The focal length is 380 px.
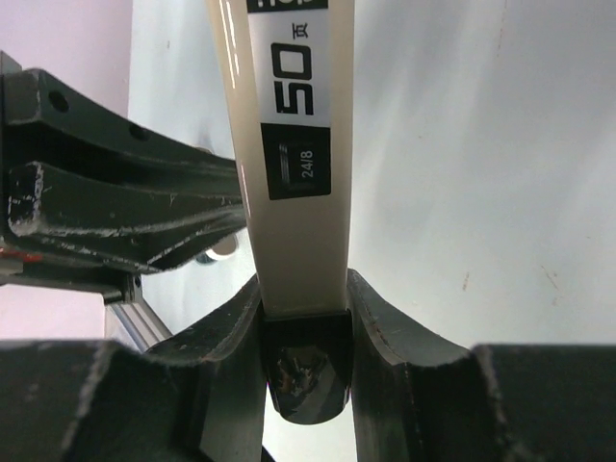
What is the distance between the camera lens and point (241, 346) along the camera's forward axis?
0.272 feet

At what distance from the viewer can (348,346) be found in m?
0.12

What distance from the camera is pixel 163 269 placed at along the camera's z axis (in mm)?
192

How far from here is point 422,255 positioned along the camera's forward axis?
21.0 centimetres

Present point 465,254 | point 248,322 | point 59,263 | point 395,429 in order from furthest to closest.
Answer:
1. point 465,254
2. point 59,263
3. point 248,322
4. point 395,429

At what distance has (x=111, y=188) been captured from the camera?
13.7cm

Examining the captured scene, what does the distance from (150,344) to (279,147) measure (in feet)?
1.68

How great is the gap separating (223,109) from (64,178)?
238 millimetres

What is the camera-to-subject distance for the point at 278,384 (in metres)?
0.12

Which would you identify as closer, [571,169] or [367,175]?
[571,169]

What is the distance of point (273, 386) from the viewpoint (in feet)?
0.39

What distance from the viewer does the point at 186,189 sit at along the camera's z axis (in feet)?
0.56

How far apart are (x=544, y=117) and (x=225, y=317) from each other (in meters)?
0.16

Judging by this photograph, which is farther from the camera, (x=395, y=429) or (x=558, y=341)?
(x=558, y=341)

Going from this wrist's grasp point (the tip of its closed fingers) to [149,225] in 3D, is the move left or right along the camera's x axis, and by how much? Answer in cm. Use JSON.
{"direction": "left", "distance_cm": 6.3}

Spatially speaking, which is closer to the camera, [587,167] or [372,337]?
[372,337]

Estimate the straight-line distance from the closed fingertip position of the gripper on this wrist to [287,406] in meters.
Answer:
0.05

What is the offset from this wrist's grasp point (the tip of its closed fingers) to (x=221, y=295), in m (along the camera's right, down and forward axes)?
(-0.089, 0.045, 0.225)

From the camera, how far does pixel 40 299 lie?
0.57 m

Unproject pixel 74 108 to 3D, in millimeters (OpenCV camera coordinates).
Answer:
(-85, -44, 132)

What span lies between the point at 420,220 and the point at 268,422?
9.34 inches

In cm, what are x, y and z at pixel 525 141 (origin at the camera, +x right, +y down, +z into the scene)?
(9.6, -4.2, 16.8)

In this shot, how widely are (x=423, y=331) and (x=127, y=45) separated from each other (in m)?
0.56

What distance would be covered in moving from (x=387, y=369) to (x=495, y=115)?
0.15m

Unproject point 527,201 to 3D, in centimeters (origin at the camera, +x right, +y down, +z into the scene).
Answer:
(9.8, -1.4, 16.9)

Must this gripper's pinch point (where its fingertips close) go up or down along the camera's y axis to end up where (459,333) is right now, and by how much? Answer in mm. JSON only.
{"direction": "down", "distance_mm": 36}

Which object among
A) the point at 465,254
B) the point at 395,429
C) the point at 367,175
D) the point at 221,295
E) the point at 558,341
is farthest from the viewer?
the point at 221,295
